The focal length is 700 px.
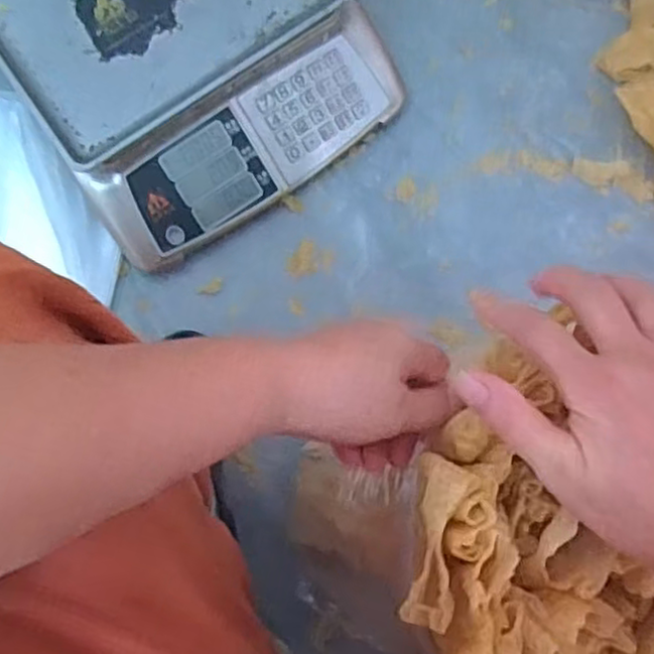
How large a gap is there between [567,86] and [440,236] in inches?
8.98

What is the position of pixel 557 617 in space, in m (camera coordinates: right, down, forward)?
(0.102, 0.128, 0.326)

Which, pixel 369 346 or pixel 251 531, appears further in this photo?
pixel 251 531

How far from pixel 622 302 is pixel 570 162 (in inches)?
18.25

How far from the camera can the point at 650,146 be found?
73.9 centimetres

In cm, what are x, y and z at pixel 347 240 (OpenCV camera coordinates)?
(2.0, -9.1, 72.8)

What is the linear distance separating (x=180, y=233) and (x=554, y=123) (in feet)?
1.391

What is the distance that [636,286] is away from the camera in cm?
34.6

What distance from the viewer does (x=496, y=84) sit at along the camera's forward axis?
2.534 ft

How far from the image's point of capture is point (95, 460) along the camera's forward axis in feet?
0.816

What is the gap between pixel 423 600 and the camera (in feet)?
1.023

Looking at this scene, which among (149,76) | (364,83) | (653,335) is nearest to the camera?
(653,335)

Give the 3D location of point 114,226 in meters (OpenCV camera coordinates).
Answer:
(-0.213, -0.101, 0.683)

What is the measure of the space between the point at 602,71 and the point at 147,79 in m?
0.492

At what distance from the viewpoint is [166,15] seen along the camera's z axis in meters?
0.663

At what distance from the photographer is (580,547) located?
13.85 inches

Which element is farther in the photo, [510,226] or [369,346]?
[510,226]

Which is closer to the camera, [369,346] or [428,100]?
[369,346]

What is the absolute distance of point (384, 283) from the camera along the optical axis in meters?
0.731

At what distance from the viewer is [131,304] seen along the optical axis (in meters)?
0.715

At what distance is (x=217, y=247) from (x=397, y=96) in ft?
0.817

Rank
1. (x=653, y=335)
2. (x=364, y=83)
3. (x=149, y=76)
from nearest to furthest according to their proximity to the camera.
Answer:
1. (x=653, y=335)
2. (x=149, y=76)
3. (x=364, y=83)

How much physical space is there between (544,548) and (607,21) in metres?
0.664
